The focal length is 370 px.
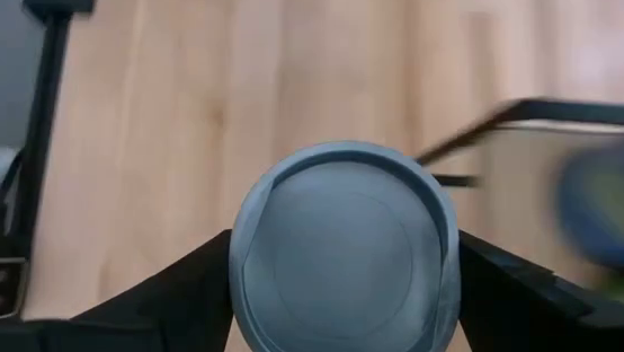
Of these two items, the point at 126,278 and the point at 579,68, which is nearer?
the point at 126,278

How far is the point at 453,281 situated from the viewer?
9.4 cm

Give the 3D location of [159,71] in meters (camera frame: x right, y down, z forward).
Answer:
(-0.142, -0.097, 0.339)

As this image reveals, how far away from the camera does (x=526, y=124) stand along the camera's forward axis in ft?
0.673

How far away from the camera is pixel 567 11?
40.0 centimetres

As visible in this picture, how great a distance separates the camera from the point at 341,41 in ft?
1.197

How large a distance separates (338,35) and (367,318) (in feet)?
1.064

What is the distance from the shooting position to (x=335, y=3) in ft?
1.221

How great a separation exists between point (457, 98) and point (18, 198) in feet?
1.339

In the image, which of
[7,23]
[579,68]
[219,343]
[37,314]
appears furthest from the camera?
[579,68]

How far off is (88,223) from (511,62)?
0.435 m

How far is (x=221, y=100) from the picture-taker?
1.116 ft

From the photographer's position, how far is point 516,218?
194 millimetres

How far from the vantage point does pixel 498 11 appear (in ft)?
1.281

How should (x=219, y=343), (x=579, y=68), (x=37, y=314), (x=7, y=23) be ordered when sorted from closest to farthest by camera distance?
(x=219, y=343) < (x=37, y=314) < (x=7, y=23) < (x=579, y=68)

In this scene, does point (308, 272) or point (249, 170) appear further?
point (249, 170)

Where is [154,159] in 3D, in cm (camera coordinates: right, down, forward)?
(-14.0, -1.4, 32.3)

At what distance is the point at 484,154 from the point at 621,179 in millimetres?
61

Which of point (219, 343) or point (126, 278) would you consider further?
point (126, 278)

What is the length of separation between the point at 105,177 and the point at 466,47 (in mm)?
371

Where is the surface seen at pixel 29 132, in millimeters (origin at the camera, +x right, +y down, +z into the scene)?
(-245, -38, 314)

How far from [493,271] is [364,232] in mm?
33

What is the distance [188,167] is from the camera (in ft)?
1.066
